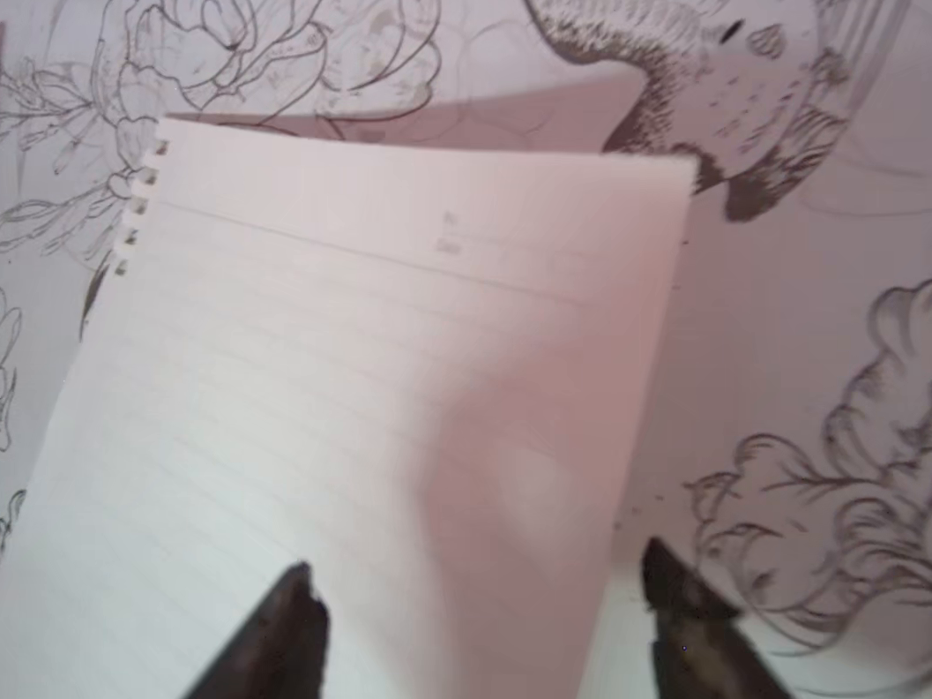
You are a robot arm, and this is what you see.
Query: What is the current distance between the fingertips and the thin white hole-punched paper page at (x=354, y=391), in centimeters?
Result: 7.2 cm
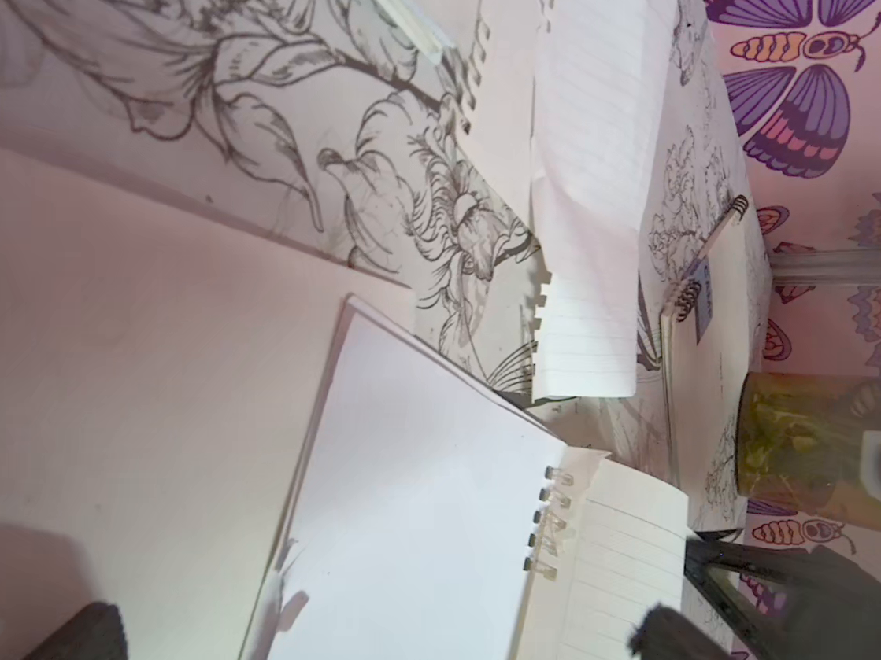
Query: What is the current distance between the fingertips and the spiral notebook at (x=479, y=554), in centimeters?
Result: 12.4 cm
